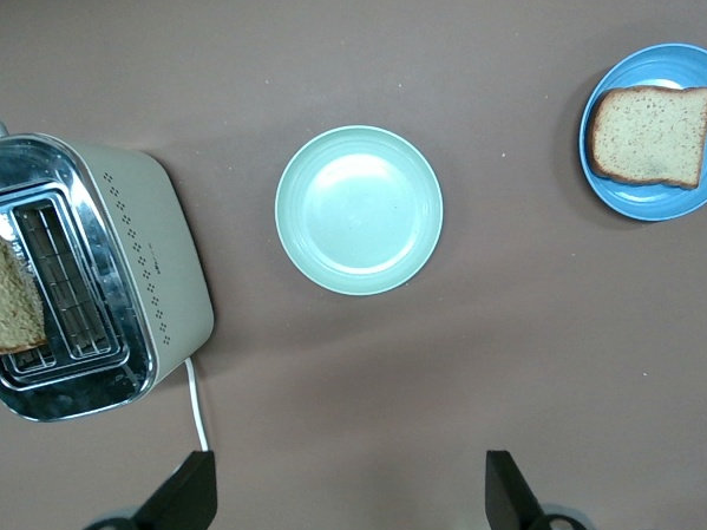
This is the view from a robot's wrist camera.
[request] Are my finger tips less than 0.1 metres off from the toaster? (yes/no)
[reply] No
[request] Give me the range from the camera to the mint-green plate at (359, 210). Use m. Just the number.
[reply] 0.558
